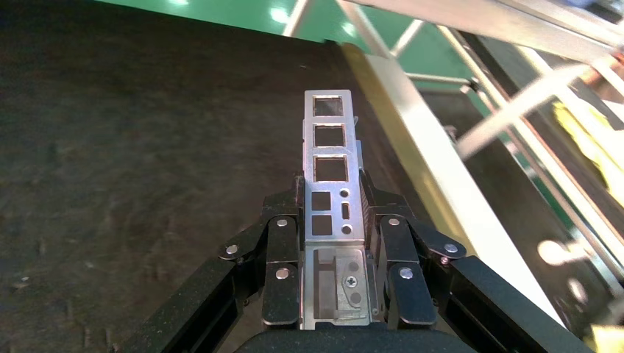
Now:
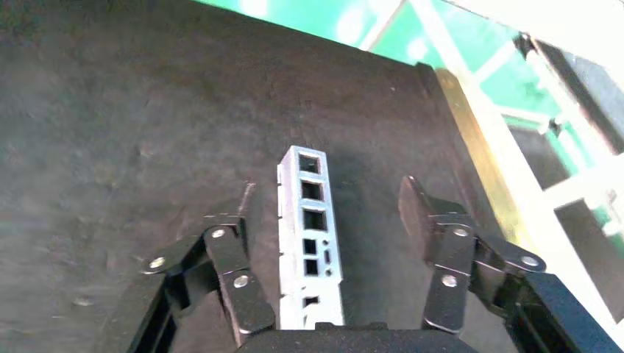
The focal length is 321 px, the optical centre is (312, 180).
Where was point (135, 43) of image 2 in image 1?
[35, 47]
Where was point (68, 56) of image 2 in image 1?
out of view
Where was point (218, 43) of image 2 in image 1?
[123, 40]
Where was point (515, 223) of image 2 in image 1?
[421, 170]
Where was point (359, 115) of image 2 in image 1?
[271, 93]
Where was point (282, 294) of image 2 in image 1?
hidden
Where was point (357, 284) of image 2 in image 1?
hidden
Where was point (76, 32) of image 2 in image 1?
out of view
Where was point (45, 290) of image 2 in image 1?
out of view
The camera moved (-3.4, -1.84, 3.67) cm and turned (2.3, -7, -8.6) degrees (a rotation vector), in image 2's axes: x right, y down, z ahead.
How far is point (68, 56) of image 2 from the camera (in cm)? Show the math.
Same point in image 1: out of view, so can't triangulate
Estimated depth ≈ 20.7 cm
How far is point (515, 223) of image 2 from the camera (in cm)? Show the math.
Same point in image 1: (421, 170)
Lens distortion: small
Corrected for the turn = (421, 170) rotated by (-2.3, 7, 8.6) degrees = (466, 203)
Parallax in x = 466 - 515 = -49 px
Pixels from centre = 466 - 312 = 154 px
Depth = (focal length * move right - pixels from centre * move ahead) / parallax = (321 * (-3.4) - 154 * 3.67) / (-49) = (-1091.4 - 565.18) / (-49) = -1656.58 / (-49) = 33.8 cm
